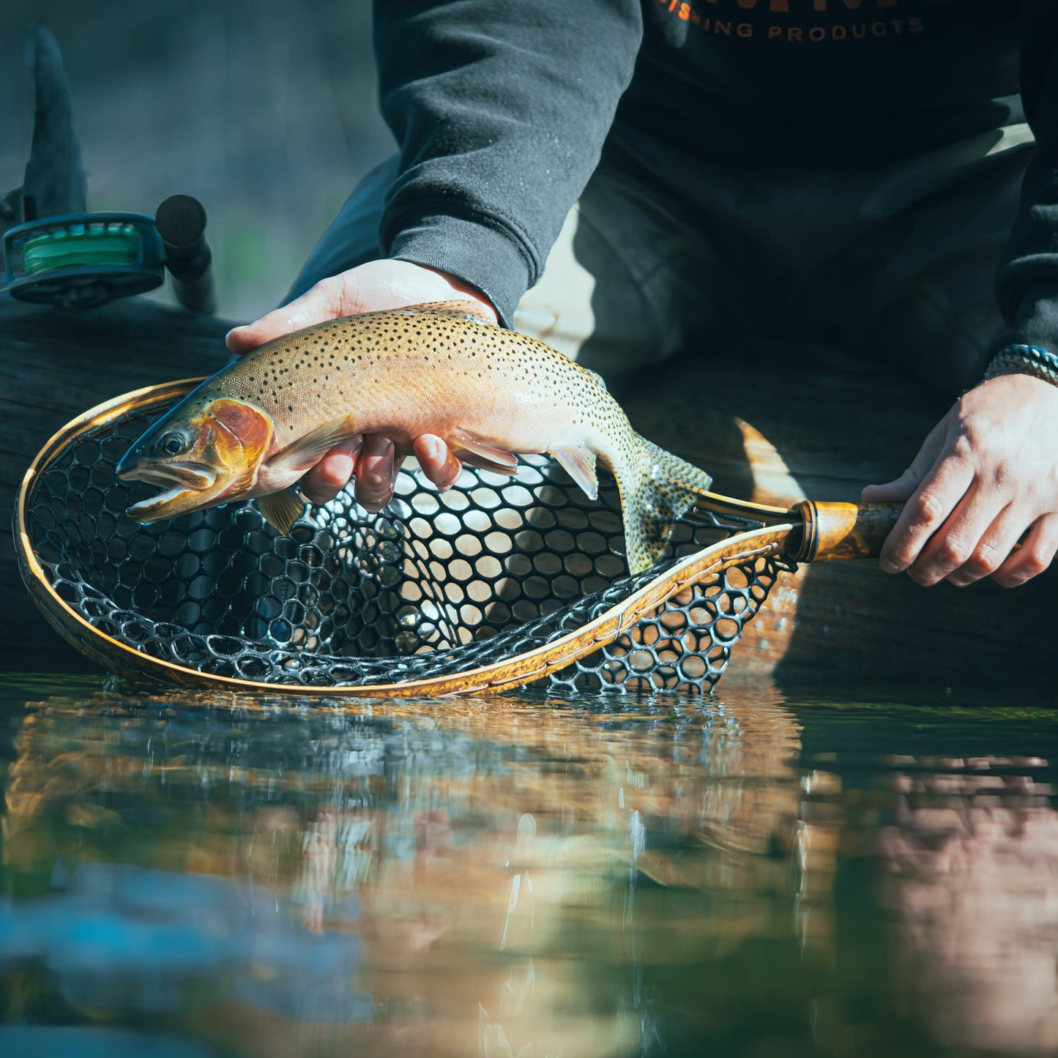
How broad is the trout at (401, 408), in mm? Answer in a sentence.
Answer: The breadth of the trout at (401, 408) is about 74 millimetres.
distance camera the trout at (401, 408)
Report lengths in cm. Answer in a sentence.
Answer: The trout at (401, 408) is at a depth of 80.8 centimetres.
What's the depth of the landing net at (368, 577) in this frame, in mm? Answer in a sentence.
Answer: The landing net at (368, 577) has a depth from the camera of 1015 millimetres.
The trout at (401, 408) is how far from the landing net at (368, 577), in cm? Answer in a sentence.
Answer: The trout at (401, 408) lies at a distance from the landing net at (368, 577) of about 23.0 centimetres.
